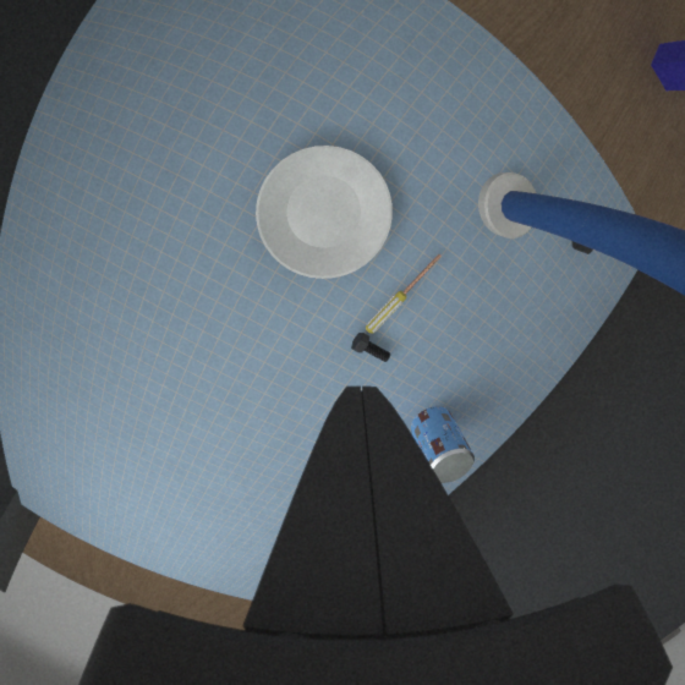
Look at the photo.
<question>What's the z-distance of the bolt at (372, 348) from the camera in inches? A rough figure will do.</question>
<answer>Depth: 18 inches.</answer>
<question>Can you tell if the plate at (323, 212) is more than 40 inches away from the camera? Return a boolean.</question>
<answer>False</answer>
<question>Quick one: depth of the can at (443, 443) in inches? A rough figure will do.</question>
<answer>Its depth is about 18 inches.</answer>
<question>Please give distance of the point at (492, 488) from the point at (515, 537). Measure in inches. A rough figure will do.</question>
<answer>I'd say 6 inches.</answer>
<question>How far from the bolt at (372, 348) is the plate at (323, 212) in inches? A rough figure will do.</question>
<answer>About 7 inches.</answer>
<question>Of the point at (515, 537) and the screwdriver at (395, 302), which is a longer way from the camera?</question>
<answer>Probably the point at (515, 537).</answer>
